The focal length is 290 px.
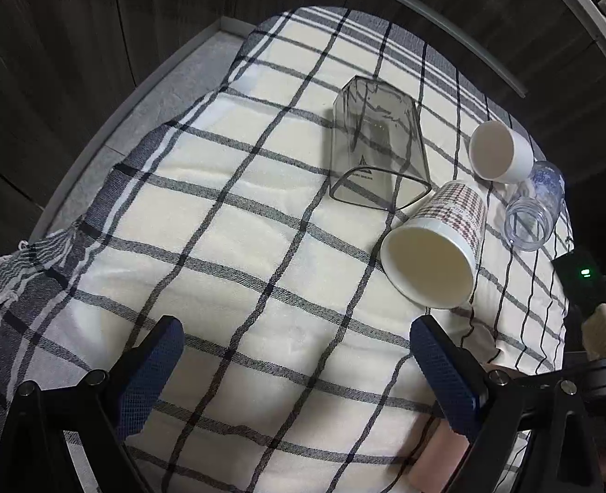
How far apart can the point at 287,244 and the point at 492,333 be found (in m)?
0.228

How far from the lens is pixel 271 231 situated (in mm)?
197

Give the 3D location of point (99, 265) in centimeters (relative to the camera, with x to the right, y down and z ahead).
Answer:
(-13.7, 1.4, 15.6)

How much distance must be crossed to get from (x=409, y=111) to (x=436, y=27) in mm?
656

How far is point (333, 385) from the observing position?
183mm

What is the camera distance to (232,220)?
19.0 cm

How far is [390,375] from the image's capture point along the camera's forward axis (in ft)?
0.643

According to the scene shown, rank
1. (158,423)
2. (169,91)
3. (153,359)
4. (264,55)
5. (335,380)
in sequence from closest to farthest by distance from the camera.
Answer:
(153,359)
(158,423)
(335,380)
(264,55)
(169,91)

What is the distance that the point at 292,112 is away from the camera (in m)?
0.226

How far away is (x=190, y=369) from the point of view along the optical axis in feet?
0.524

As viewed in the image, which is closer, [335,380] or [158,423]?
[158,423]

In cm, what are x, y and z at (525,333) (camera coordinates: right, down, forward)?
(26.6, 10.6, 25.2)

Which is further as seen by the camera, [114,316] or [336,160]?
[336,160]

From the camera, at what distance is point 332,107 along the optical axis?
24.1cm

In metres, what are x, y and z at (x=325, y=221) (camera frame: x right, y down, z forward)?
(0.017, -0.018, 0.210)

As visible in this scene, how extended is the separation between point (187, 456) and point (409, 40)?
0.536 m

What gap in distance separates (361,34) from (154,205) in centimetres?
32.5

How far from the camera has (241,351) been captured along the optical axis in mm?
172

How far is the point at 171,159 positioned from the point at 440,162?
0.836 ft

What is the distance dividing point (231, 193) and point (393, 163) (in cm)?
11.2

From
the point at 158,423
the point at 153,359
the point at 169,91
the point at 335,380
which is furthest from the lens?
the point at 169,91

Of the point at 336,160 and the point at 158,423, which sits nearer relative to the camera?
the point at 158,423

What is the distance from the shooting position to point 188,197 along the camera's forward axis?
18.5 centimetres
